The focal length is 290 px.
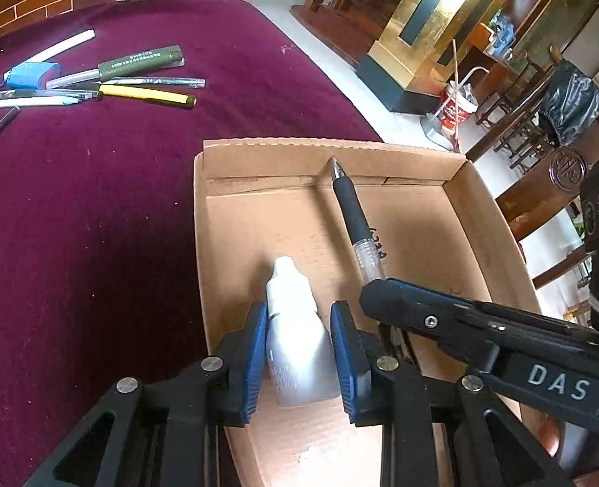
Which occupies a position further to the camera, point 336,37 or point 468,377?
point 336,37

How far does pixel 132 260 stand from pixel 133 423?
103 millimetres

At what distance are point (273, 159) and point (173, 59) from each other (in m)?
0.164

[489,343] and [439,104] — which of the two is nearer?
[489,343]

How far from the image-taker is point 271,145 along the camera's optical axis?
14.6 cm

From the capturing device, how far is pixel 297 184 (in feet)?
0.581

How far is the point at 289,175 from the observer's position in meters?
0.168

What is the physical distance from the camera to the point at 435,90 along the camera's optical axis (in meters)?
1.722

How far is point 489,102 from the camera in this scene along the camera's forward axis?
2157 mm

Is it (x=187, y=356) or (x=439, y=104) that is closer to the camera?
(x=187, y=356)

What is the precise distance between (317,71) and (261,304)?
274 millimetres

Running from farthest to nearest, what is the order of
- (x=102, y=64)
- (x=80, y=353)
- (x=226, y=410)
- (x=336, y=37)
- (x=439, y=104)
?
(x=336, y=37), (x=439, y=104), (x=102, y=64), (x=80, y=353), (x=226, y=410)

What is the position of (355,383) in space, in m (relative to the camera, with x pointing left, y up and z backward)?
(-0.016, -0.040, -0.074)

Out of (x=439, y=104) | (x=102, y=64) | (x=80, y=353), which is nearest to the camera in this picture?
(x=80, y=353)

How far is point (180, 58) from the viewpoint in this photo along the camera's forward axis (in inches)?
8.14

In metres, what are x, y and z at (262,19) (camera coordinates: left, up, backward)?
(0.053, 0.326, -0.322)

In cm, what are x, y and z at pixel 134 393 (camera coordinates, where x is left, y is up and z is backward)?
(4.5, -4.2, -6.2)

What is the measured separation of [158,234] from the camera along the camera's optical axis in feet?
0.484

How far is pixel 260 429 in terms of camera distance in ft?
0.374

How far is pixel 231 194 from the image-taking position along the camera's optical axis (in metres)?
0.166

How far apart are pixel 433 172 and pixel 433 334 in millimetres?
150

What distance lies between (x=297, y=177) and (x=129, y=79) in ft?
0.575

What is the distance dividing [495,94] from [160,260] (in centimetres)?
308.4
